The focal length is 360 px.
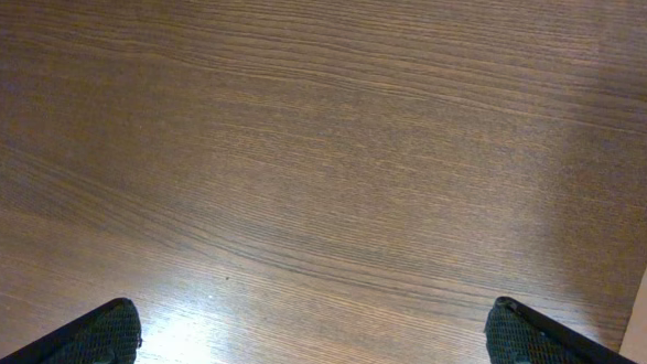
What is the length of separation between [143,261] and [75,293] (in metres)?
0.092

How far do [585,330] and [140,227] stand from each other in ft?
1.284

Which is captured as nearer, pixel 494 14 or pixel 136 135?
pixel 494 14

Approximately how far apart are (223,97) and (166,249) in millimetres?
153

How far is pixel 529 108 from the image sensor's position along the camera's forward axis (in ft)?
0.889

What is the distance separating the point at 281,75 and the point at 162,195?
15.7cm

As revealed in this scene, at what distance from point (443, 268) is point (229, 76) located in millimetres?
243

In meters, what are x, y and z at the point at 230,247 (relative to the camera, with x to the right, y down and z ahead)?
(-0.085, 0.060, 0.324)

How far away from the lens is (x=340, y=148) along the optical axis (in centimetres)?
29.9

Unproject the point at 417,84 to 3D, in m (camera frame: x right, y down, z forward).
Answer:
(0.074, -0.077, 0.285)

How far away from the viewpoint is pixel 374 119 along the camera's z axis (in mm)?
293

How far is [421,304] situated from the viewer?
297mm

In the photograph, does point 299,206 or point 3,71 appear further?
point 3,71

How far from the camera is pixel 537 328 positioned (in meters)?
0.075

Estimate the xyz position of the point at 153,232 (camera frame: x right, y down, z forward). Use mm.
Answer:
(-162, 48, 338)

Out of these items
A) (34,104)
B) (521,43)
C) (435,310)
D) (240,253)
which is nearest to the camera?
(521,43)

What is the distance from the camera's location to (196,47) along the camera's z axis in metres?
0.315

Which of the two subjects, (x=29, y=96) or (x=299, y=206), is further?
(x=29, y=96)

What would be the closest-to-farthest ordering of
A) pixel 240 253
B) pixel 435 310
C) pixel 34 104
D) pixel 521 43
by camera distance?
pixel 521 43 < pixel 435 310 < pixel 240 253 < pixel 34 104

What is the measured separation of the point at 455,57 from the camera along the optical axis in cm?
27.8

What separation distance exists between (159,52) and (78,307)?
0.890 feet

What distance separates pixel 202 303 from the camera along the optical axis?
33.4 centimetres

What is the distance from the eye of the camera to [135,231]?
0.341 m
